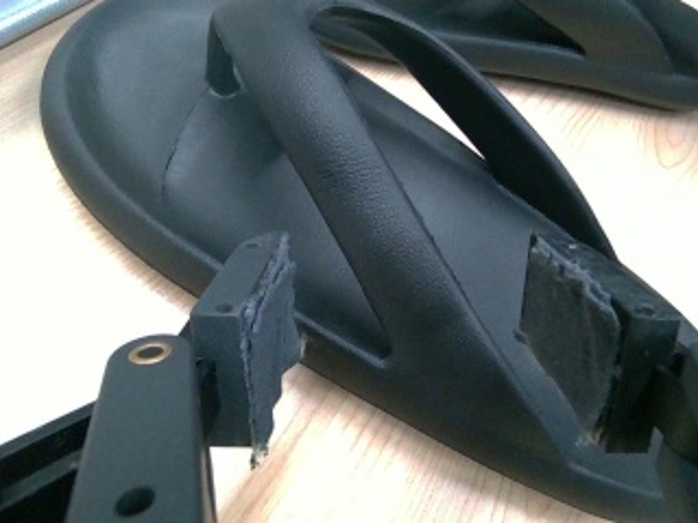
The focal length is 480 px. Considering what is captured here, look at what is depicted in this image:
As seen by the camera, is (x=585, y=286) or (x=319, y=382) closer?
(x=585, y=286)

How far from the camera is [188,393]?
6.2 cm

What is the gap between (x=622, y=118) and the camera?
26.3 centimetres

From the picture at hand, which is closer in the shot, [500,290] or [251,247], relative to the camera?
[251,247]

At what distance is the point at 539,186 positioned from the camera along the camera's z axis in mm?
183

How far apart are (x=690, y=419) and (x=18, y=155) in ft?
0.667

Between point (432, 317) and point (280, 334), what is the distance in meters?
0.051

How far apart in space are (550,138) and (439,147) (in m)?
0.088

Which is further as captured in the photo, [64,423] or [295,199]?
[295,199]

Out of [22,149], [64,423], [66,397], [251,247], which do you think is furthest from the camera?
[22,149]

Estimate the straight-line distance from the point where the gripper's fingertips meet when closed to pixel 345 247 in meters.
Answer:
0.026

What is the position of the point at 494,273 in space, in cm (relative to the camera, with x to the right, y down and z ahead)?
(5.3, 0.4, 17.3)

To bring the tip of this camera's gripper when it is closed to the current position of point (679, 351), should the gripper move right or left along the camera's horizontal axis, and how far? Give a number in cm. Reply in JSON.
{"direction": "right", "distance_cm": 3.9}

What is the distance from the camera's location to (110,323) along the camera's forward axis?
0.151 metres

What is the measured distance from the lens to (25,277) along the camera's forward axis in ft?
0.497

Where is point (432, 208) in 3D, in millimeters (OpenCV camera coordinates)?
(32, -20, 179)

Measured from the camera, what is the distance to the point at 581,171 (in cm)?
23.6

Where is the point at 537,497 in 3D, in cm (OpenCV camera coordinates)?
(6.5, 8.1, 15.9)

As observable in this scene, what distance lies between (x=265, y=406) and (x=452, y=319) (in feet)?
0.204

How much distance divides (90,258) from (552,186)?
0.553 ft

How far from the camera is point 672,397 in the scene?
70mm

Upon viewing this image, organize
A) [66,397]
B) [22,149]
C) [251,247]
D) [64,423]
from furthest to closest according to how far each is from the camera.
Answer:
[22,149] > [66,397] > [251,247] > [64,423]

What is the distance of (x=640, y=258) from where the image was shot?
220 millimetres

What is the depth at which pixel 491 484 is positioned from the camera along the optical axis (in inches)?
6.19

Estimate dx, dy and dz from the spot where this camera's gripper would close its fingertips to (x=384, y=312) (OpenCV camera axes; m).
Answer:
(-0.003, 0.012, 0.021)

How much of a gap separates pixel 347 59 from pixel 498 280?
13.2 centimetres

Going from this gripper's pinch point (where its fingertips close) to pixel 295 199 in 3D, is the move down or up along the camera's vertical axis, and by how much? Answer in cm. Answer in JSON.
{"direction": "up", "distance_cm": 2.3}
